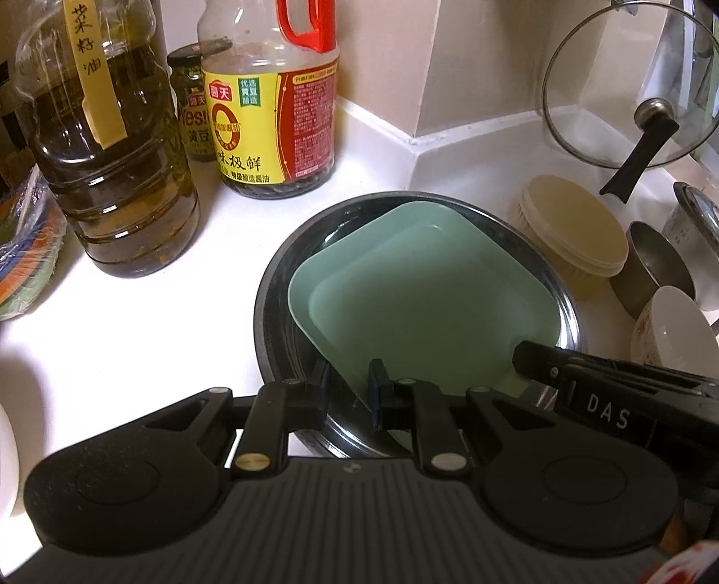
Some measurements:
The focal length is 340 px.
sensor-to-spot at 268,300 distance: 0.18 m
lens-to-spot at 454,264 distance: 0.20 m
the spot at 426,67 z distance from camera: 0.21 m
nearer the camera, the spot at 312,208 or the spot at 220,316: the spot at 220,316
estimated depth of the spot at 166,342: 0.20 m
